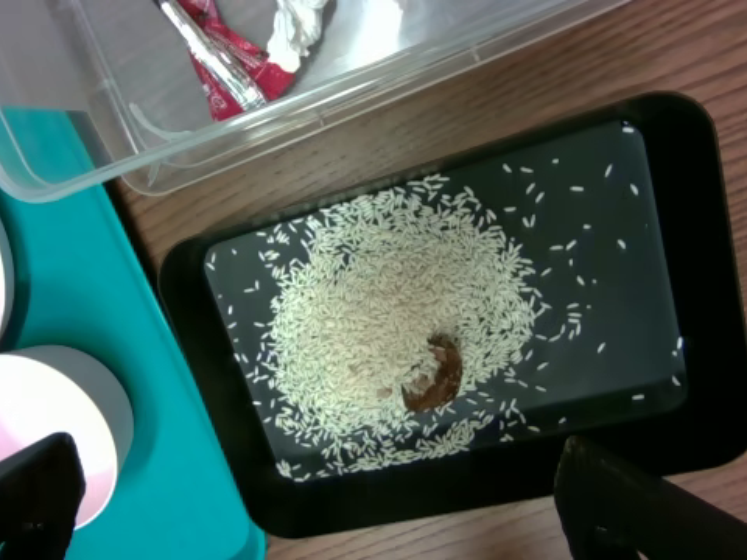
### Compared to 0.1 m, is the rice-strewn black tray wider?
Yes

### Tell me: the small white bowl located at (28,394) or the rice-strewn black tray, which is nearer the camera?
The rice-strewn black tray

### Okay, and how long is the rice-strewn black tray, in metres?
0.274 m

